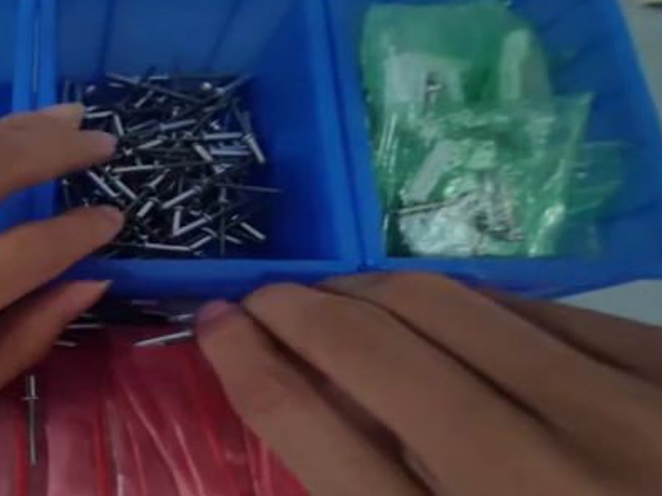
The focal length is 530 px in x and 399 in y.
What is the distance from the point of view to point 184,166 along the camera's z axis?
0.733 feet

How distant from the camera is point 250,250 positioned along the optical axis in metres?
0.23

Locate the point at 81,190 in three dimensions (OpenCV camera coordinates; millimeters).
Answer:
(-87, -36, 207)

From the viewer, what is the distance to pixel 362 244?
191mm

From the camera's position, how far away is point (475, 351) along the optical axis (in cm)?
12.5

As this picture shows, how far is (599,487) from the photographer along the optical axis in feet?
0.34

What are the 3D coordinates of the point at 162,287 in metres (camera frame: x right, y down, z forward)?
(-0.041, 0.012, 0.156)

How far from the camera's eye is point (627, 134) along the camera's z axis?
257 mm

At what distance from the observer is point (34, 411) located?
0.15 meters

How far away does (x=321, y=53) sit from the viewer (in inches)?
8.80

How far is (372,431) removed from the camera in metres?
0.12
